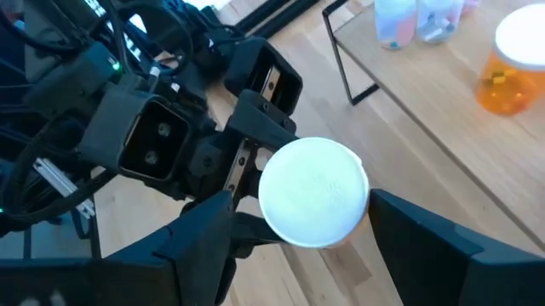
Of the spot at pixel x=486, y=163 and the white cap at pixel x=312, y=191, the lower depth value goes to the white cap at pixel x=312, y=191.
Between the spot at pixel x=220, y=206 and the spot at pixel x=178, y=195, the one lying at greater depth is the spot at pixel x=178, y=195.
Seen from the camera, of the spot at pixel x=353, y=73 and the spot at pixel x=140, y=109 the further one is the spot at pixel x=353, y=73.
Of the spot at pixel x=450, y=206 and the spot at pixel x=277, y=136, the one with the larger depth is the spot at pixel x=450, y=206.
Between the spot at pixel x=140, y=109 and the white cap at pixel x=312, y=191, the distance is ten centimetres.
